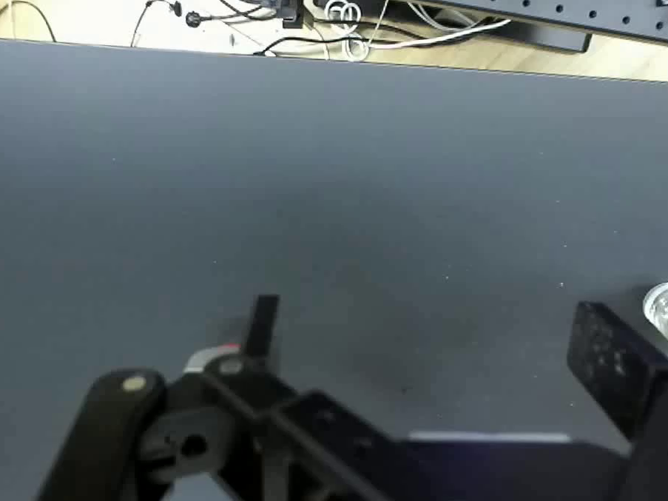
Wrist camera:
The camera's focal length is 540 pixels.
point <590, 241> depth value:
22.5 in
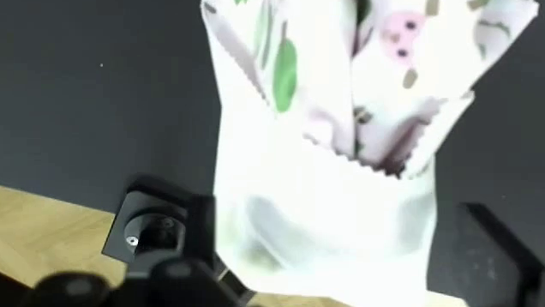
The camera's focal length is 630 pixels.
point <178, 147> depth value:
18.1 in
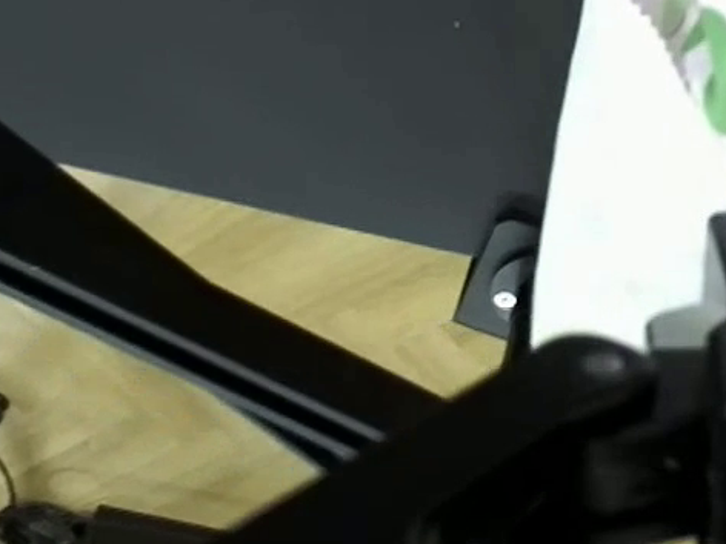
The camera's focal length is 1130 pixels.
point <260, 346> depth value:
15.1 in
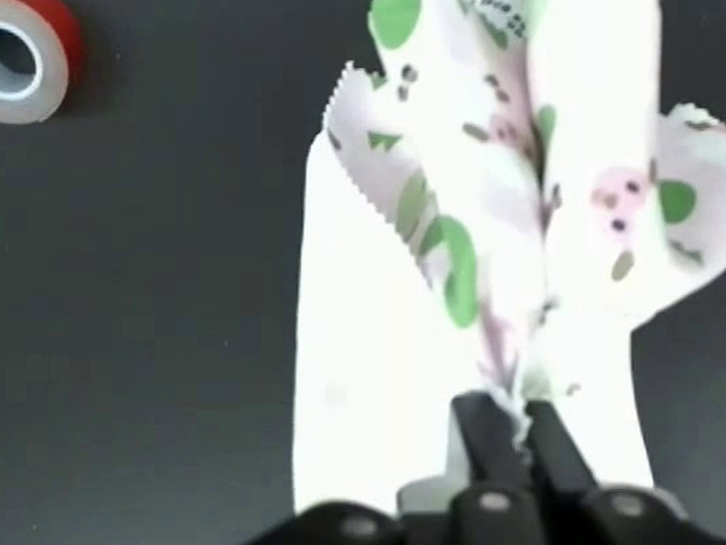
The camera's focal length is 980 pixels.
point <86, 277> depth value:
18.2 in
